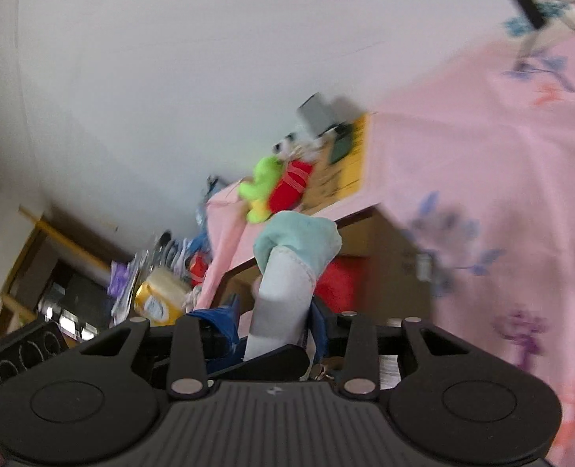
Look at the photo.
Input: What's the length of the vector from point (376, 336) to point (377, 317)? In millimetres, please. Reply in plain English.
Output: Going straight from point (376, 336) to point (377, 317) covers 125 mm.
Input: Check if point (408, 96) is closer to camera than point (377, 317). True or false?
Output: false
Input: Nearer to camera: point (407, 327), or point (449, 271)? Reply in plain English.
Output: In this photo, of point (407, 327) and point (449, 271), the one closer to the camera is point (407, 327).
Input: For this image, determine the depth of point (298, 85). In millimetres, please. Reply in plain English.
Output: Point (298, 85) lies at roughly 609 mm from the camera.
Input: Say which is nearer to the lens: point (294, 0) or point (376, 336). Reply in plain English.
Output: Comparing point (294, 0) with point (376, 336), the nearer to the camera is point (376, 336).
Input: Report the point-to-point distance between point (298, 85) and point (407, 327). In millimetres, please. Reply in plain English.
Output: Straight-line distance, point (298, 85) to point (407, 327): 633 mm.
